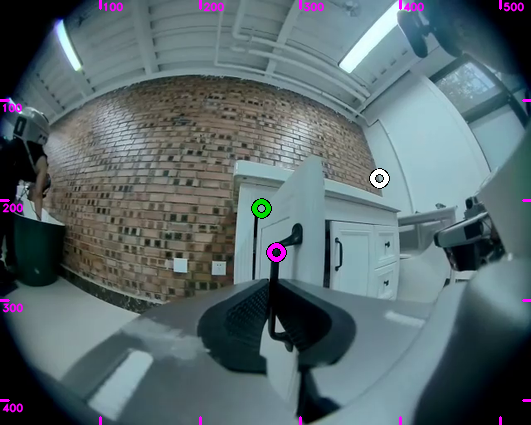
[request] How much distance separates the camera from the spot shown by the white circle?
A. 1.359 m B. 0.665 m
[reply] A.
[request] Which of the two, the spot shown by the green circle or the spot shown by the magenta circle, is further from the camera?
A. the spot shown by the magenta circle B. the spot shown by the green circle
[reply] B.
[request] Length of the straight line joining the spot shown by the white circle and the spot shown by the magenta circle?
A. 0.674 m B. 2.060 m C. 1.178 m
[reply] B.
